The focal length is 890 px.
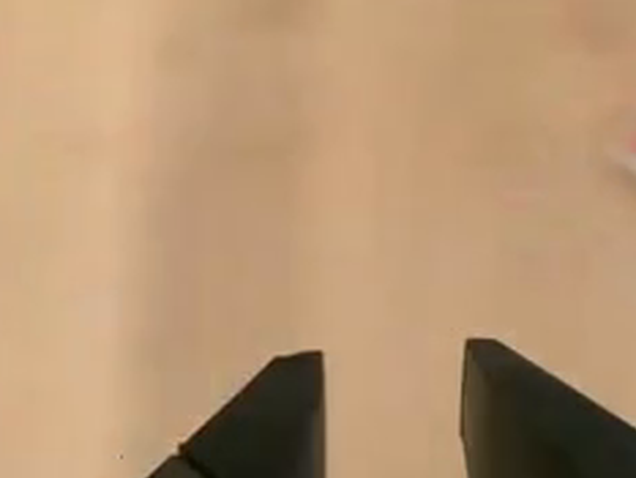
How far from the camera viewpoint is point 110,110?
243 millimetres

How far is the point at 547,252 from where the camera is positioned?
240 mm

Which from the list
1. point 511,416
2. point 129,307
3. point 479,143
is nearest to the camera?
point 511,416

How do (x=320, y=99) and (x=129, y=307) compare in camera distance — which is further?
(x=320, y=99)

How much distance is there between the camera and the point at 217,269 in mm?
231

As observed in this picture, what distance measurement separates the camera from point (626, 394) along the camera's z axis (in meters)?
0.229

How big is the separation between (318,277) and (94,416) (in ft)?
0.217

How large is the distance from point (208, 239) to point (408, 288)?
0.177 feet

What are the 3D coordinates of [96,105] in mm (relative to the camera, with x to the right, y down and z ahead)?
(-61, -37, 243)

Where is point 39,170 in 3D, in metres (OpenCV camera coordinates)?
(-0.075, -0.018, 0.236)

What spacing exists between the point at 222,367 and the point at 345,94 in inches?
3.31

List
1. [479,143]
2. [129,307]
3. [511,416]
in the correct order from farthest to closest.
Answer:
[479,143] > [129,307] > [511,416]

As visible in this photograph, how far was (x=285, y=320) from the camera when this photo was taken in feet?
0.749

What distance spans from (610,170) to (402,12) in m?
0.075

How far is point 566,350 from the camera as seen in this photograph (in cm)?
23.2

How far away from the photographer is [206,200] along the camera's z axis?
0.776 feet

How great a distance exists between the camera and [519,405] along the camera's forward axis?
8.6 cm

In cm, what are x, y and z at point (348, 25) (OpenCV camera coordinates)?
(0.9, -6.2, 25.7)

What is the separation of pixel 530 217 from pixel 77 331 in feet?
0.407

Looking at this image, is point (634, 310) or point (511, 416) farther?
point (634, 310)

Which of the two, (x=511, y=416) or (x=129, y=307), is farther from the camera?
(x=129, y=307)

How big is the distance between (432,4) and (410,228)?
0.071 metres

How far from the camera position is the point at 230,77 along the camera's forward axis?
0.816 feet
